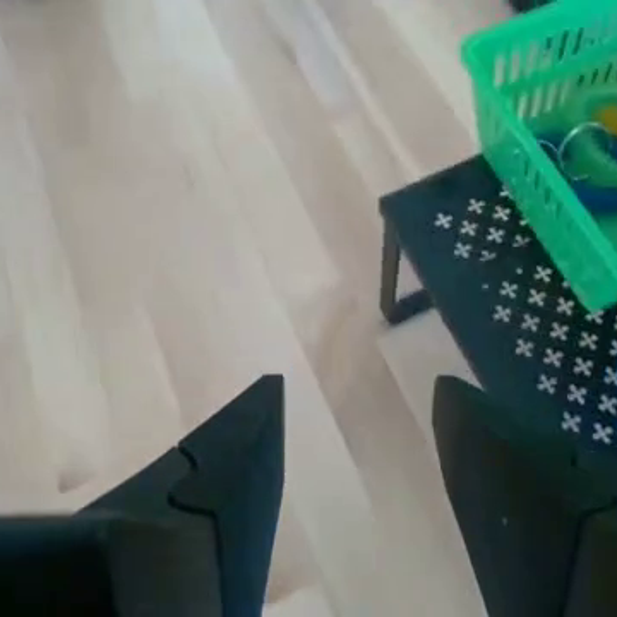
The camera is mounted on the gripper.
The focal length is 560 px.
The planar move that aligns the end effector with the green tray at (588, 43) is 10.4 cm to the right and 7.7 cm up.
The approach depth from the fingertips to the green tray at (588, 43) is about 15.9 cm.
